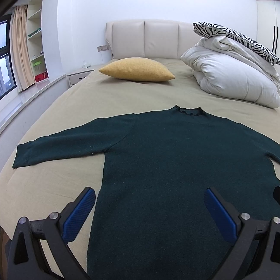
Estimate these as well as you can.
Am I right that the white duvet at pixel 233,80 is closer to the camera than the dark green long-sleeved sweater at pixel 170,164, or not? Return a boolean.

false

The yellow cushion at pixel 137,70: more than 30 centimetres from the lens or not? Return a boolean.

true

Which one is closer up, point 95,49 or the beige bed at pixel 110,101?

beige bed at pixel 110,101

